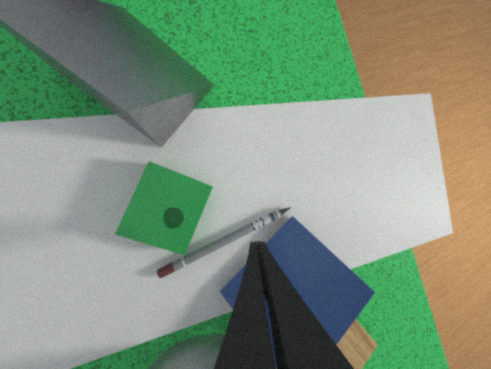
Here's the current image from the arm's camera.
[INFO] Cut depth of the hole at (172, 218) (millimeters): 9
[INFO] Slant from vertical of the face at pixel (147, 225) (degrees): 90
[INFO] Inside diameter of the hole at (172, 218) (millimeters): 17
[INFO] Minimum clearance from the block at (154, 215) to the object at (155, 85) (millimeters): 17
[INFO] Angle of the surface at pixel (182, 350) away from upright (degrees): 7
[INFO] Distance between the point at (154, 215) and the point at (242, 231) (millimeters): 80
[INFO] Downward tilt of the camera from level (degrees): 76
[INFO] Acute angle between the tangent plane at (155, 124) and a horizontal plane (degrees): 90
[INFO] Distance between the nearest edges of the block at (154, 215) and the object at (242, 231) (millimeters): 5
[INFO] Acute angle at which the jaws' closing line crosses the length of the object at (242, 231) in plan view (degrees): 22
